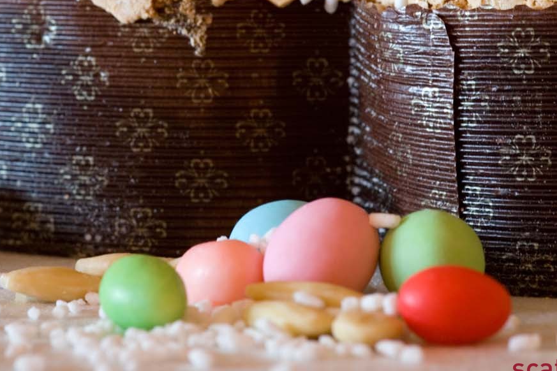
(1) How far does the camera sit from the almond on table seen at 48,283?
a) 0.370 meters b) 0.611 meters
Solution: a
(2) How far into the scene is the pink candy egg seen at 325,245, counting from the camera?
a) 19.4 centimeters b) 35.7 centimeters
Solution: b
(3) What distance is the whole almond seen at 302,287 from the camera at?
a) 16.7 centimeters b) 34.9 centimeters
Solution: b
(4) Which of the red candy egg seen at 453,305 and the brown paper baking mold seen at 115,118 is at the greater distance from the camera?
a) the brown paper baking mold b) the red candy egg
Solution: a
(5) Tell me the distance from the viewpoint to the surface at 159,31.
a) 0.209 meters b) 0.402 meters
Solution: b
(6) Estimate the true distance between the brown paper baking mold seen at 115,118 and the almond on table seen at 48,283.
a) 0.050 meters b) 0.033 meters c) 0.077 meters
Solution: a
